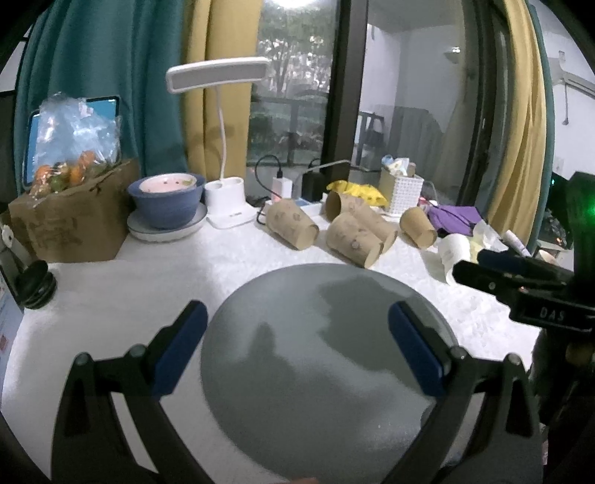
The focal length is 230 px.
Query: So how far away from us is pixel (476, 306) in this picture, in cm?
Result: About 29.7cm
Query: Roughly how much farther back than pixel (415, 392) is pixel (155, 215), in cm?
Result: About 17.4cm
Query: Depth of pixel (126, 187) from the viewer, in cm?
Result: About 36.5cm
